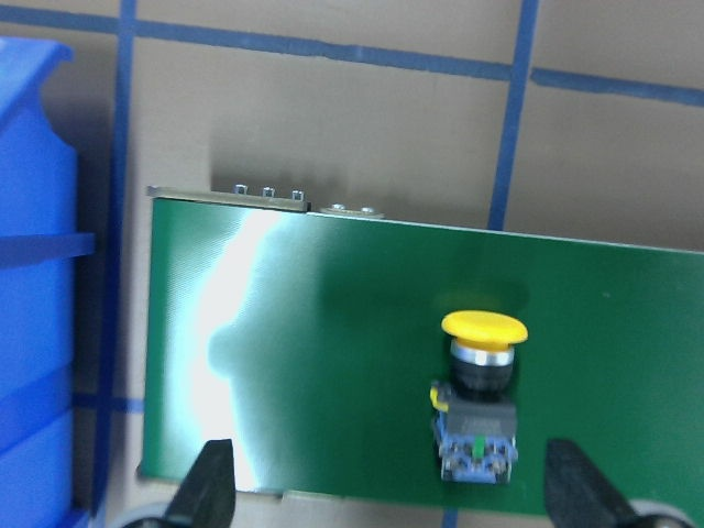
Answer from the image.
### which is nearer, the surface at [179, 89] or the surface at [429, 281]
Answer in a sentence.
The surface at [429, 281] is closer to the camera.

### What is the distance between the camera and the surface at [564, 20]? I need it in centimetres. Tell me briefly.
Roughly 30.5 cm.

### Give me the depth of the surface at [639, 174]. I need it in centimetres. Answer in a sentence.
The depth is 31.6 cm.

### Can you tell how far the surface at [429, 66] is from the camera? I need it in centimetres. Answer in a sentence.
Its depth is about 30.9 cm.

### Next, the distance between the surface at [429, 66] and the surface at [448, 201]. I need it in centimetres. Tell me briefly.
Roughly 8.2 cm.

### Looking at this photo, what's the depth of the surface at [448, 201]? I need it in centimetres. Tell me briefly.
Maybe 31.9 cm.

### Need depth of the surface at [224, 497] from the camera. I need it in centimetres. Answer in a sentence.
It's 13.5 cm away.

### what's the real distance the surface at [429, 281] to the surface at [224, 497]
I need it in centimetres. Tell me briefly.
Looks like 15.2 cm.

